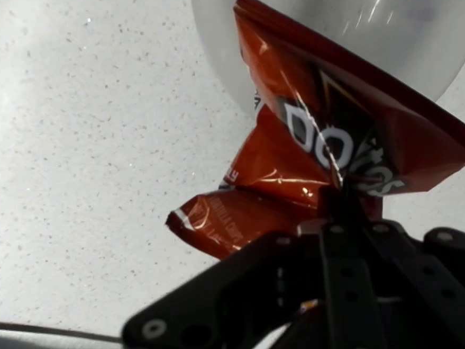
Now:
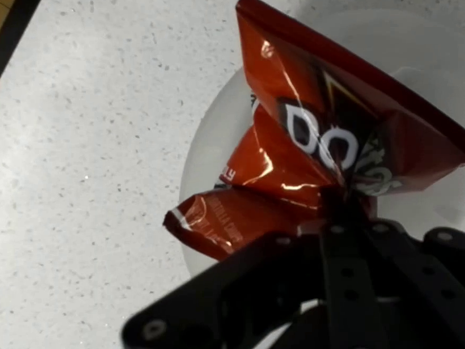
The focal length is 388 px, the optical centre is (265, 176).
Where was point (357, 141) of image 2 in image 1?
moved
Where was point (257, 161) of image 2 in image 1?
moved
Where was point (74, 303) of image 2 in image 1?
[99, 147]
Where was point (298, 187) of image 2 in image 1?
moved
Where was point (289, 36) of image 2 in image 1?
moved
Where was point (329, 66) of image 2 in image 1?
moved
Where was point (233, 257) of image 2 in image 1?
on the gripper
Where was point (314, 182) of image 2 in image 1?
moved
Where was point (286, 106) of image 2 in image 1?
moved
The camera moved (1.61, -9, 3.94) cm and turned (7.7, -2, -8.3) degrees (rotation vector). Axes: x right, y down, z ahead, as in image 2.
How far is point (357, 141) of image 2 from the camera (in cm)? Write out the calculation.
In image 1: it moved, so can't triangulate
Depth by eye ~ 14.1 cm
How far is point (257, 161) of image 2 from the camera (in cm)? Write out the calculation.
In image 1: it moved, so can't triangulate
Depth by eye ~ 17.0 cm
